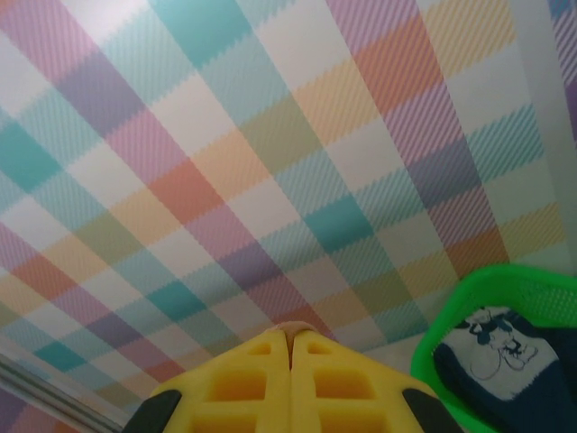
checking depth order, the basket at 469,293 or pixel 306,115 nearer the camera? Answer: pixel 306,115
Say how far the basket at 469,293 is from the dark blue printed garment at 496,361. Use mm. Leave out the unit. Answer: 113
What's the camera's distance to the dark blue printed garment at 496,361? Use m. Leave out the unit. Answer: 0.516
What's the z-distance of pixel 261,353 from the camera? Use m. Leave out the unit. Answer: 0.079
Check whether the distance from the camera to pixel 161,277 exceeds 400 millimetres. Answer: Yes.
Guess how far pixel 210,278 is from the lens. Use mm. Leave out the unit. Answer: 646
